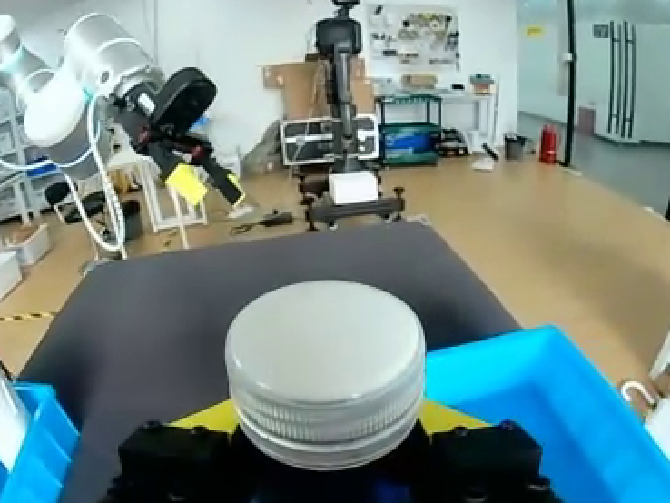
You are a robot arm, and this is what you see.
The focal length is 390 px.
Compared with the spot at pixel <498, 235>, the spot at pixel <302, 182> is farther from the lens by 0.7 m.
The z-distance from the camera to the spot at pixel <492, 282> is 1.9 m.
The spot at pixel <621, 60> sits 2.6 m from the camera.
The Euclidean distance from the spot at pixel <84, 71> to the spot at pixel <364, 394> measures 0.5 m.
